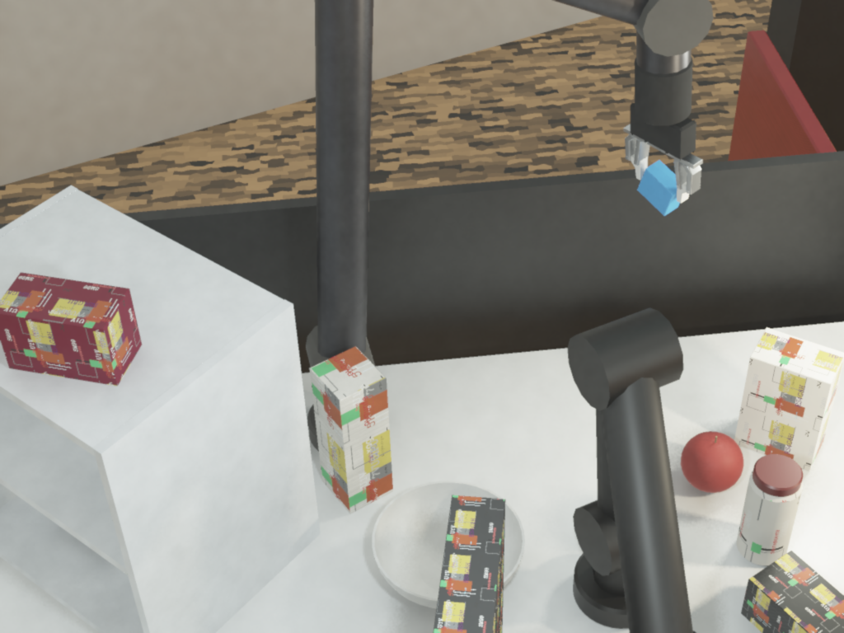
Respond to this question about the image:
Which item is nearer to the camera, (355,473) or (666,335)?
(666,335)

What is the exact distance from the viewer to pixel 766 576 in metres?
1.534

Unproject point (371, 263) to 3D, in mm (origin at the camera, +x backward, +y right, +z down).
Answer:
(-1860, -70, -73)

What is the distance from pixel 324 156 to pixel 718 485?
64.3 centimetres

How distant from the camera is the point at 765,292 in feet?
6.490

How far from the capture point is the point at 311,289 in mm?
1880

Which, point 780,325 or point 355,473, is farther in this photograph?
point 780,325

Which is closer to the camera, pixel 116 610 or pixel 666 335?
pixel 666 335

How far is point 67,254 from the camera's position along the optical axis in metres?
1.502

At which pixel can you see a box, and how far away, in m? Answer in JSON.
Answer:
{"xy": [788, 397], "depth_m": 1.680}

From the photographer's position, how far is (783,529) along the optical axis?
1.579 metres

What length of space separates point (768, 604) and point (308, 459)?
551mm

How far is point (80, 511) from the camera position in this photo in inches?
57.62

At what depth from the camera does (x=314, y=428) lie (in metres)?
1.770

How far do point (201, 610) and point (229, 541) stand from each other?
0.087 m

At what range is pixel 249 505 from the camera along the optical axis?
152.2 centimetres

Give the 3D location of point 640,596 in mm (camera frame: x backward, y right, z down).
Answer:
(-1317, 213, 273)

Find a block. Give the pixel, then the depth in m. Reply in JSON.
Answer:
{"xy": [659, 187], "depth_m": 1.635}

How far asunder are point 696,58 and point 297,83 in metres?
1.236
